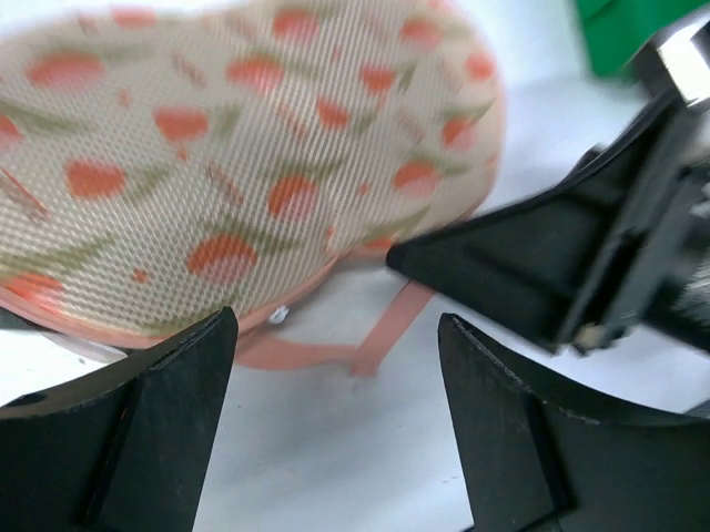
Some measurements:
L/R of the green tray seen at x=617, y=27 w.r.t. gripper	right
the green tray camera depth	35.9 centimetres
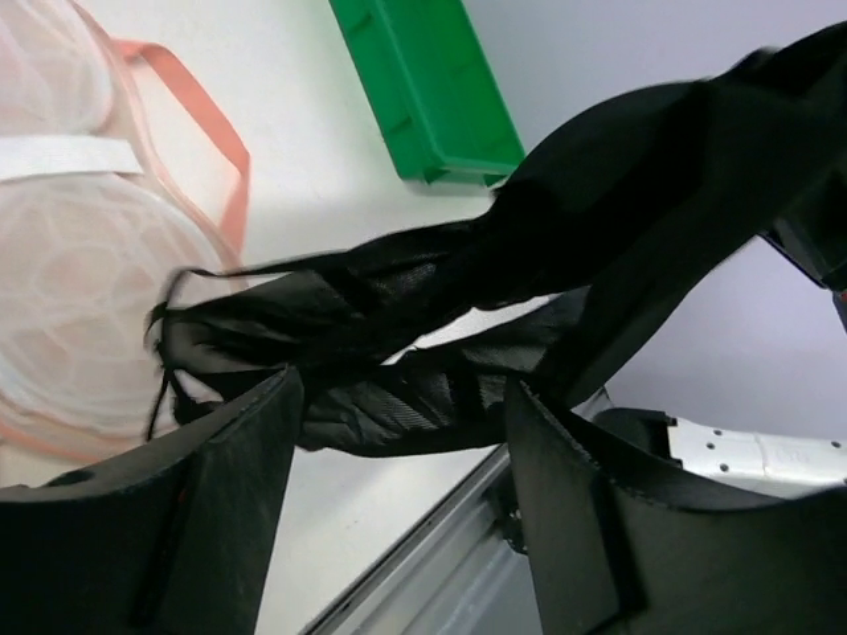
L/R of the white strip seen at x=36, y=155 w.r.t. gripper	left
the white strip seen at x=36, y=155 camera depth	28.5 centimetres
